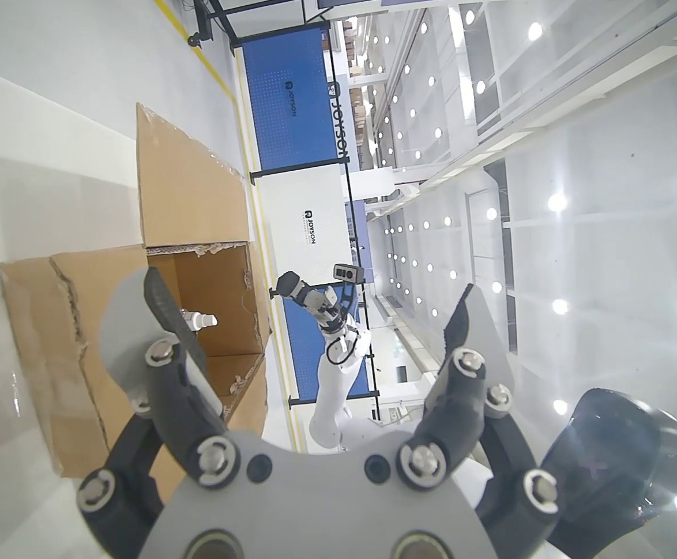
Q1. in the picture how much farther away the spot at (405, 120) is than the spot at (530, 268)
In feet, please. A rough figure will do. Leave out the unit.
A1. 7

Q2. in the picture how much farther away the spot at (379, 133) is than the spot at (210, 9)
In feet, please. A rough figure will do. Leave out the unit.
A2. 16

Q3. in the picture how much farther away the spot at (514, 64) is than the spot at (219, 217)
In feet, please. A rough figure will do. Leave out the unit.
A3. 12

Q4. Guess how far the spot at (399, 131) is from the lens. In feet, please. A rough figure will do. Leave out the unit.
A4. 23

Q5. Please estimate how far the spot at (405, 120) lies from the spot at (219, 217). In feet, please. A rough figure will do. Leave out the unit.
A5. 25

